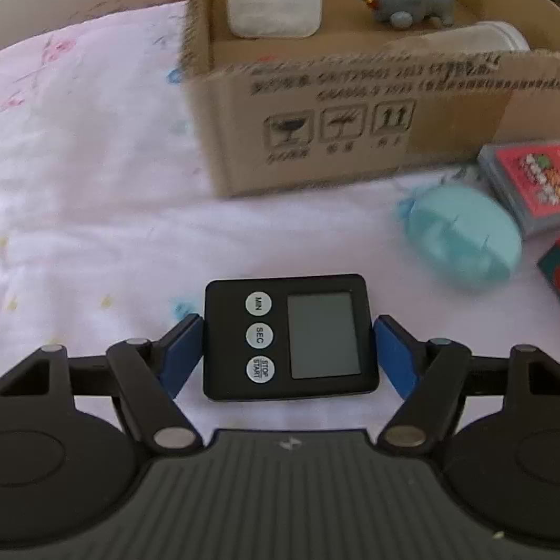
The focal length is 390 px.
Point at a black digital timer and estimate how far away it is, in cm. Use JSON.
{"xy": [321, 335], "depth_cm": 14.0}
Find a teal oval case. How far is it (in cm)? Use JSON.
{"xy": [462, 239], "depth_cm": 16.1}
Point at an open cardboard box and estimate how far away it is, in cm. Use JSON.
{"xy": [399, 124], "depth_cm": 17.2}
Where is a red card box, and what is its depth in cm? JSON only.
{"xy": [547, 181], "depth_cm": 17.8}
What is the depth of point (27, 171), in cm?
20.5
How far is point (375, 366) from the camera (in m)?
0.14
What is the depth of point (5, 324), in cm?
15.2
